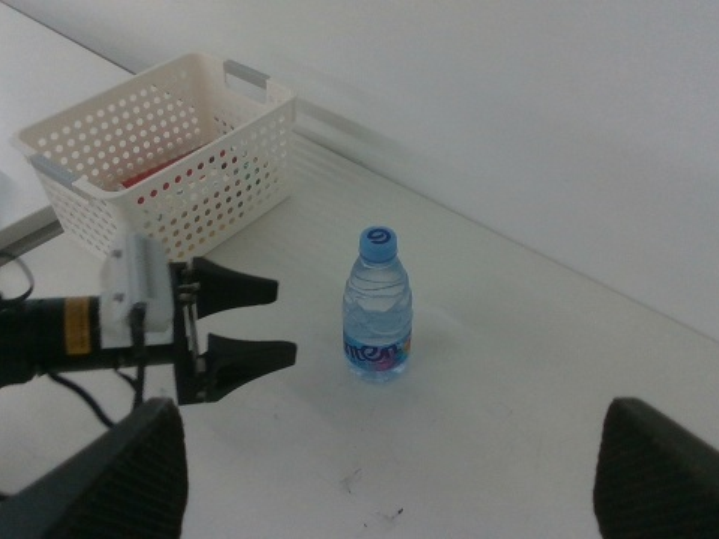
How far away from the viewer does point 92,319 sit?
0.47 m
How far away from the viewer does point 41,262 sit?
0.79 m
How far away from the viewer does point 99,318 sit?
0.46 m
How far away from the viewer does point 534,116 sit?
0.70 m
